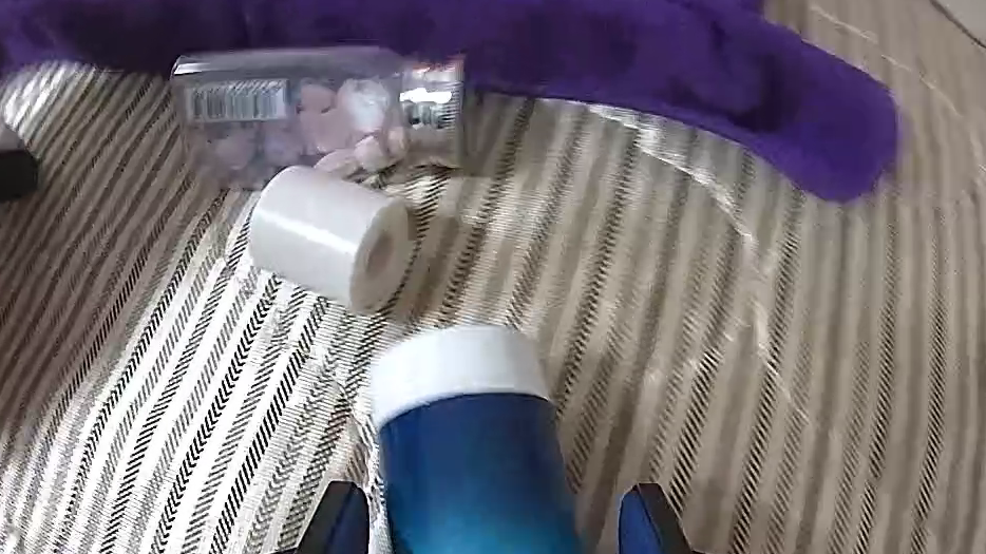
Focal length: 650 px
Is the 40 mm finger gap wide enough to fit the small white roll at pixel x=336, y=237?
Yes
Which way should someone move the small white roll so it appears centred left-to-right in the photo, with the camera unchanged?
Right
